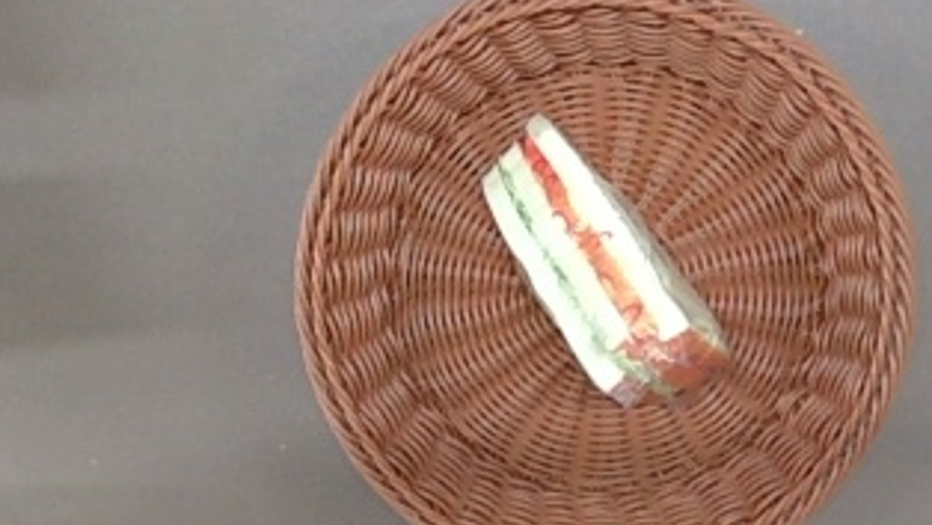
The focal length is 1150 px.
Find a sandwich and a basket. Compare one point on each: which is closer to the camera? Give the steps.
Sandwich: pixel (601, 271), depth ≈ 49.2 cm
Basket: pixel (393, 345), depth ≈ 59.5 cm
Depths: 49.2 < 59.5
Closer: sandwich
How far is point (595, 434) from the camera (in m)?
0.61
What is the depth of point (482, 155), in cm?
57.7
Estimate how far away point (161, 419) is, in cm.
62.1
